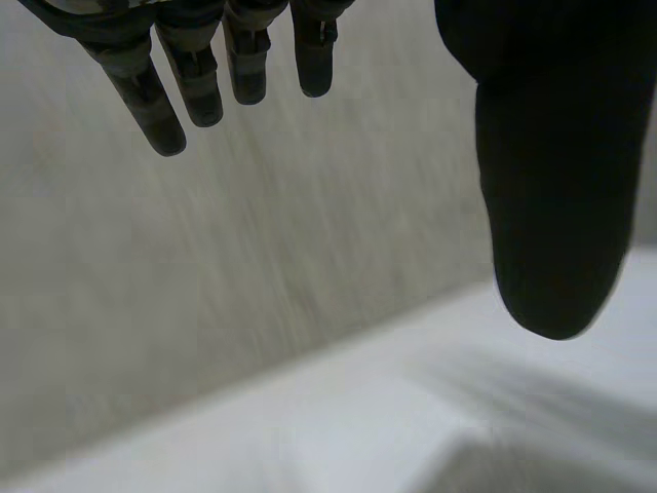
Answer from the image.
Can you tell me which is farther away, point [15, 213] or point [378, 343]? Point [378, 343]
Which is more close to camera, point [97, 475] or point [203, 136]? Point [97, 475]
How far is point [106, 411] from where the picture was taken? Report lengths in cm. 57.4 cm
